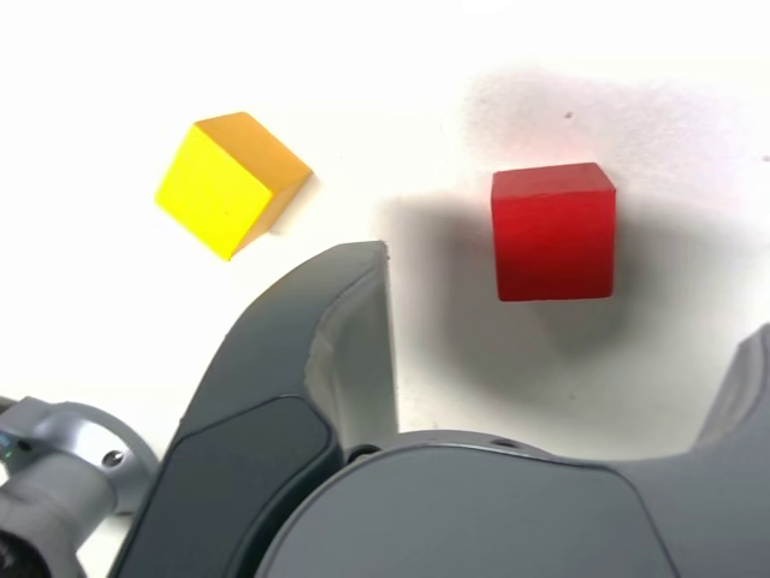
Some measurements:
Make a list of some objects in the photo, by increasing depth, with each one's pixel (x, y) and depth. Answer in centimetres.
- red cube: [554, 226]; 15.9 cm
- yellow cube: [229, 181]; 17.9 cm

